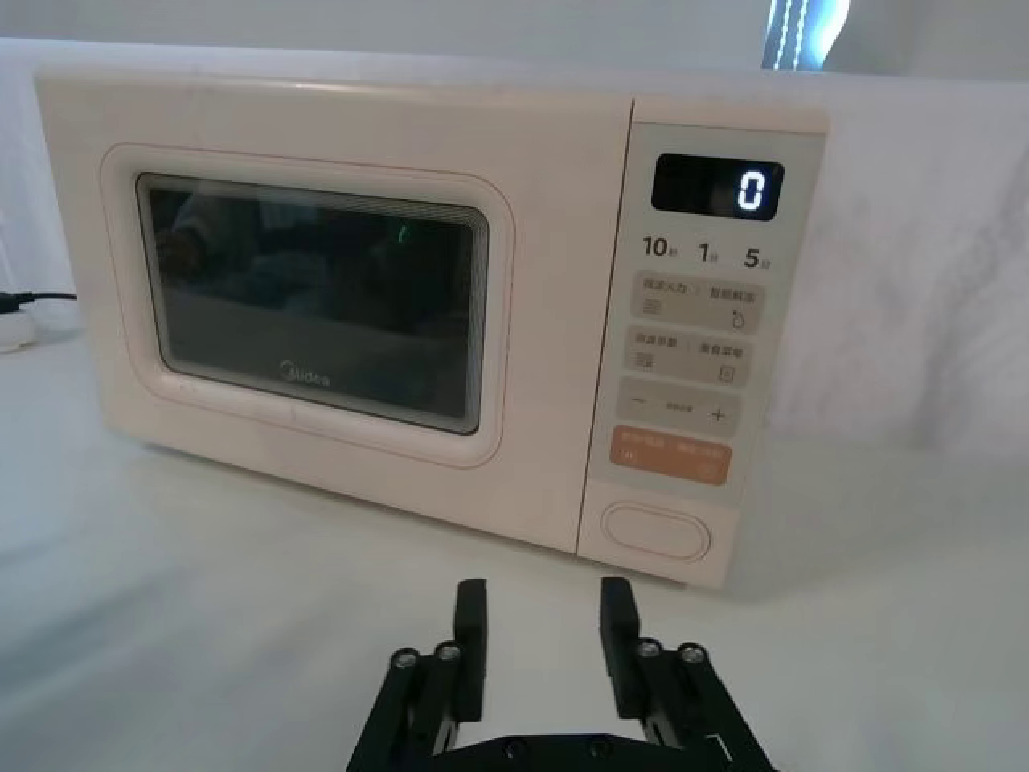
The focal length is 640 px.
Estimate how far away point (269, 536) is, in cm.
37.6
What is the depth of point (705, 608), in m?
0.347
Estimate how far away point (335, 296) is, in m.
0.359
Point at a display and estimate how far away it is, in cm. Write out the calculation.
Pixel: (737, 188)
Endpoints: (655, 180), (778, 192)
Apparent size = √((778 - 655)² + (192 - 180)²) = 124 px
Physical size ≈ 5.2 cm
Distance from the camera = focal length × physical size / apparent size = 640 × 5.2 / 124 = 26.8 cm
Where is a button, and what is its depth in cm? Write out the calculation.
Pixel: (660, 531)
Endpoints: (601, 520), (710, 542)
Apparent size = √((710 - 601)² + (542 - 520)²) = 111 px
Physical size ≈ 5.8 cm
Distance from the camera = focal length × physical size / apparent size = 640 × 5.8 / 111 = 33.4 cm
